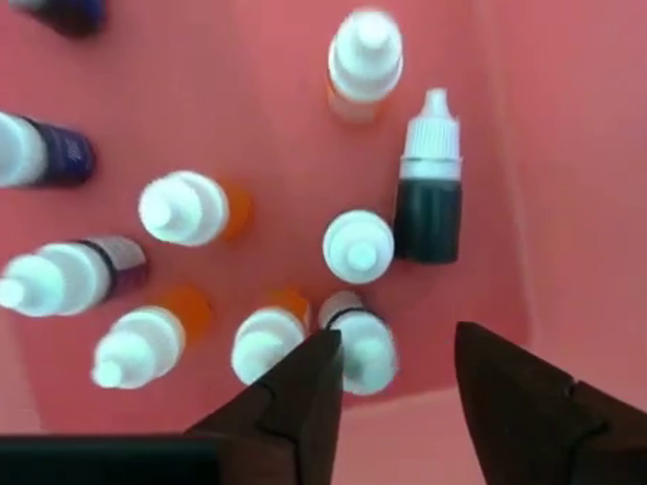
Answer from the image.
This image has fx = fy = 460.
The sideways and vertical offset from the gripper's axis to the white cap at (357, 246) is 0.01 m left and 0.02 m up.
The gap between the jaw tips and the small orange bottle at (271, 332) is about 0.03 m.
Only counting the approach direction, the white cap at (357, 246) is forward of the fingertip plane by 0.01 m.
